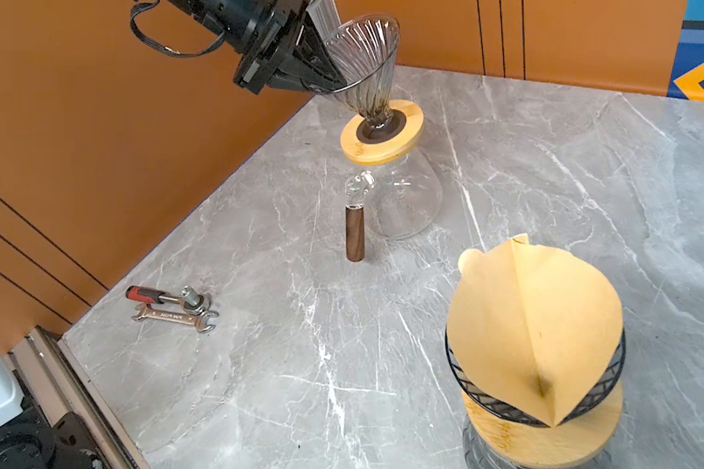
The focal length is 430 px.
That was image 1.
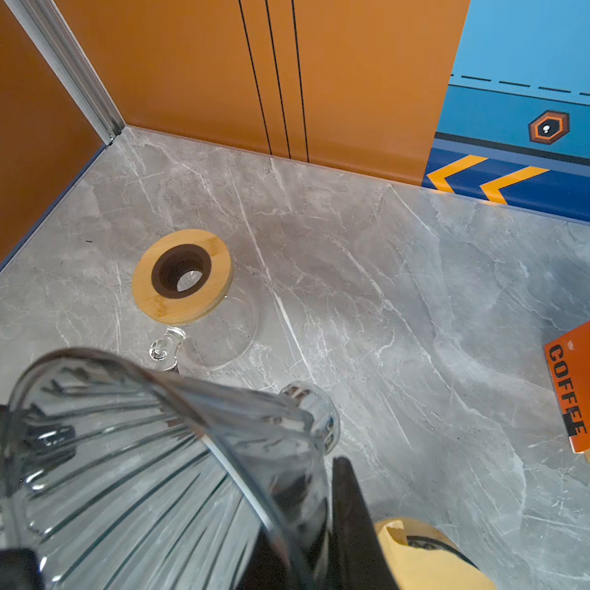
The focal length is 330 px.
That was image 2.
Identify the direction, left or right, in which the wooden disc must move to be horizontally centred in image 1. Left
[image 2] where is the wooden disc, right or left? Left
